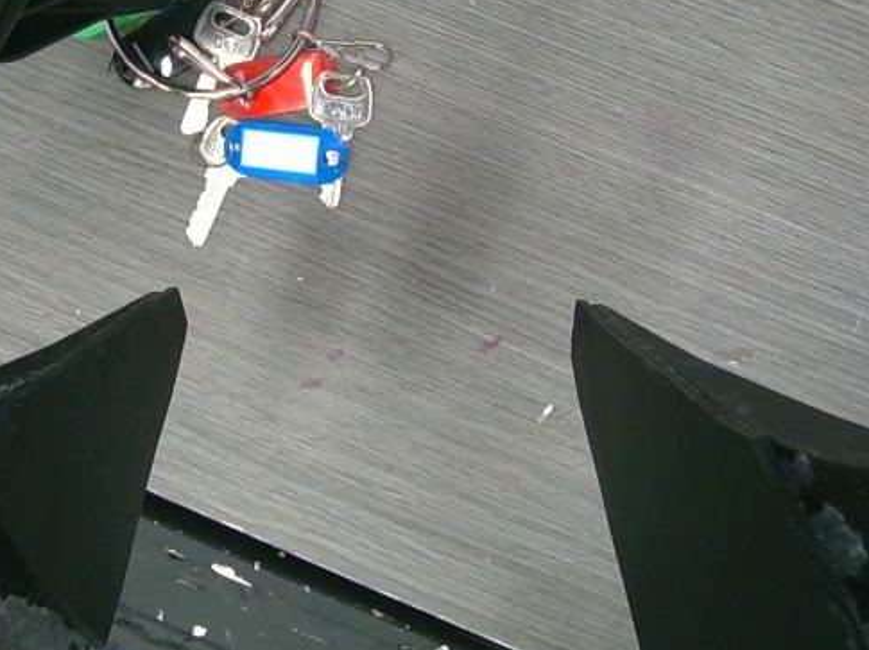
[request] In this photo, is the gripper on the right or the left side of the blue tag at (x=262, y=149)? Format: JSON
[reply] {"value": "right"}
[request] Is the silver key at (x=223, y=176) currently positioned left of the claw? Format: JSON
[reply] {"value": true}
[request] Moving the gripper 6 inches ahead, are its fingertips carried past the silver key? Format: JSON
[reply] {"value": true}
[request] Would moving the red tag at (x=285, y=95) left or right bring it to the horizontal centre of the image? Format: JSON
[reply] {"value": "right"}
